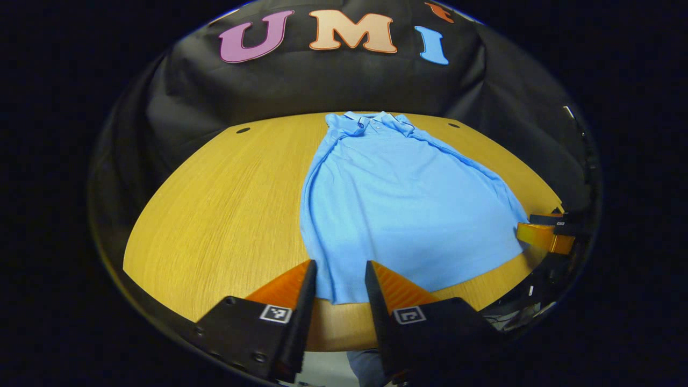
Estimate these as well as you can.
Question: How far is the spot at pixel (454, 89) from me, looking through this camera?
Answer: Approximately 21in.

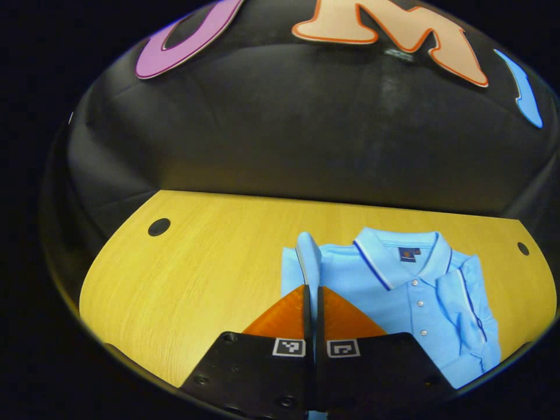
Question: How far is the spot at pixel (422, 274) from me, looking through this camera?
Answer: Approximately 7in.

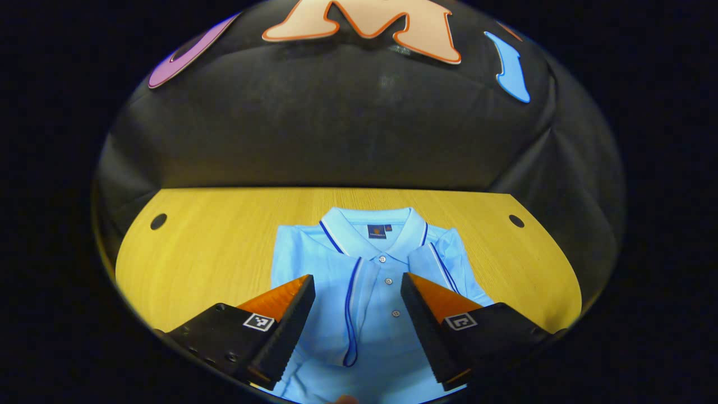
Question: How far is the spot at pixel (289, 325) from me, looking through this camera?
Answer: Approximately 3in.

